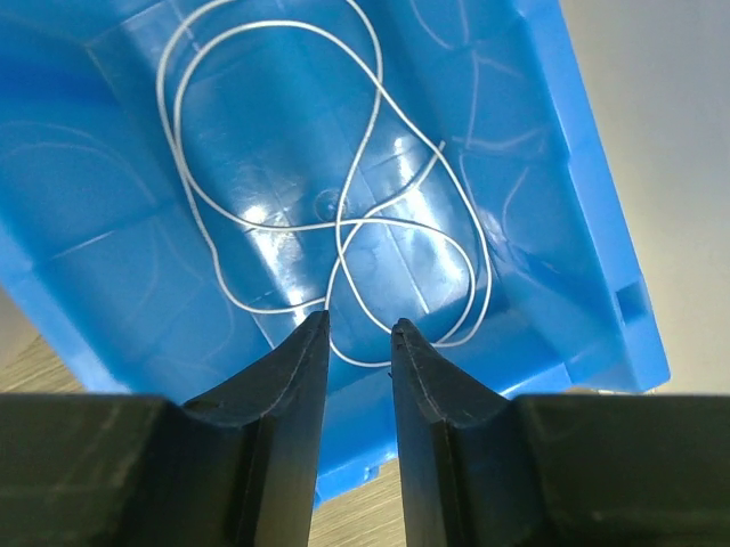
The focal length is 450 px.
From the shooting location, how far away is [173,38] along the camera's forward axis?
0.631 ft

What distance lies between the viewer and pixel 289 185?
0.710 feet

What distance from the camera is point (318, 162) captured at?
215mm

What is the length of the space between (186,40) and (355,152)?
8.8 cm

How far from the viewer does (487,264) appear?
23.4 centimetres

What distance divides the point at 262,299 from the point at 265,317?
0.010 m

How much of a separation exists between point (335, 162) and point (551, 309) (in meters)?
0.119

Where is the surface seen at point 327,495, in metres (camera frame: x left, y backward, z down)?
(0.018, -0.204, 0.102)

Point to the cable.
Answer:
[342, 228]

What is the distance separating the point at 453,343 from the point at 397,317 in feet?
0.108

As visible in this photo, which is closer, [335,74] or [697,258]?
[335,74]

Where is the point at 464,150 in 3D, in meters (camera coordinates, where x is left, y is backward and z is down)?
(-0.045, -0.205, -0.056)

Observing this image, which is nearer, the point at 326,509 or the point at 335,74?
the point at 335,74

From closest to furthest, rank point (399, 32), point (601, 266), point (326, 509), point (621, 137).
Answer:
point (601, 266), point (399, 32), point (621, 137), point (326, 509)

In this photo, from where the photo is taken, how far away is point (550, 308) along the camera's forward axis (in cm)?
19.1

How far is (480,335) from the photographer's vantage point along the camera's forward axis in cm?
23.6

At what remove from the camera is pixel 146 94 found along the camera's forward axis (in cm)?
19.8

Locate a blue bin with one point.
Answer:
(548,171)

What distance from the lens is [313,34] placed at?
7.83 inches
